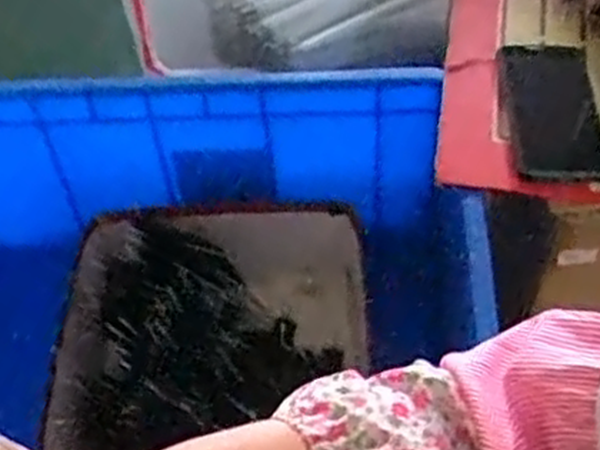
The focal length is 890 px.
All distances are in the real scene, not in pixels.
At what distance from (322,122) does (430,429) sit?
1.737 ft

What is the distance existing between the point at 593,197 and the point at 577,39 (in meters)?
0.204

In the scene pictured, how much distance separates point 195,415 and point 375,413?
0.402 meters

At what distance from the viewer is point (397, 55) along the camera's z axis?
1.077 meters

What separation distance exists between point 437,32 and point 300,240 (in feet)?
1.070

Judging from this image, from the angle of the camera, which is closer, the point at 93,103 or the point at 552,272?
the point at 552,272

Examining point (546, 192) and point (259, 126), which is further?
point (259, 126)

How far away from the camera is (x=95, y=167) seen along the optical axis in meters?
0.951

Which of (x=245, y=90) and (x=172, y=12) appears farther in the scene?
(x=172, y=12)

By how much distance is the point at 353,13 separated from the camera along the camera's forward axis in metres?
1.030

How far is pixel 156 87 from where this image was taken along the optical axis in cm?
84.3

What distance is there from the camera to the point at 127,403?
743 mm

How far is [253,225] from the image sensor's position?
0.913 meters

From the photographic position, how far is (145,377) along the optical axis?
74.5cm

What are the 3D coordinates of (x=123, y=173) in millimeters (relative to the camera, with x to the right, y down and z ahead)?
(-188, -54, 952)

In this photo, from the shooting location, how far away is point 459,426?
1.227 feet

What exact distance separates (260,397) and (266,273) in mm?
210

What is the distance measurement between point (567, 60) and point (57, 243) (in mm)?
595

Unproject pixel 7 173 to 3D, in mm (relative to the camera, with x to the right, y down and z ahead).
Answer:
(-312, -54, 959)

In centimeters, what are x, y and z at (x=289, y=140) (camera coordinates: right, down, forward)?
(-1.0, -8.2, 87.7)

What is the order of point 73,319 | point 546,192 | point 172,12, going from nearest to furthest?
point 546,192 < point 73,319 < point 172,12

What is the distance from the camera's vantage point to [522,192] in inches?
28.35

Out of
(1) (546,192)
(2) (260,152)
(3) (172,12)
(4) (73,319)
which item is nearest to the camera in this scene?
(1) (546,192)
